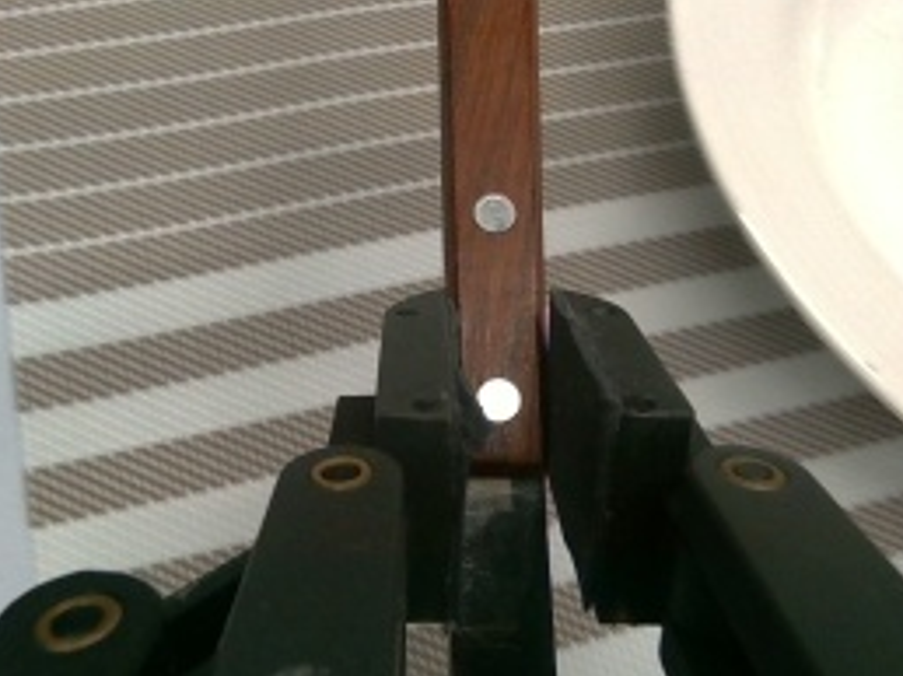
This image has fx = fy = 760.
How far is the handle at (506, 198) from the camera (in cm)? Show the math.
True size ≈ 1.2 cm
Edge pixels: (446, 200), (541, 197)
Size in the image = √((541 - 446)² + (200 - 197)²) = 95 px
Depth = focal length · true size / size in the image = 760 · 1.2 / 95 = 9.6 cm
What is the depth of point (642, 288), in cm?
16.9
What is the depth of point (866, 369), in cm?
12.9
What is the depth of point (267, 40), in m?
0.18
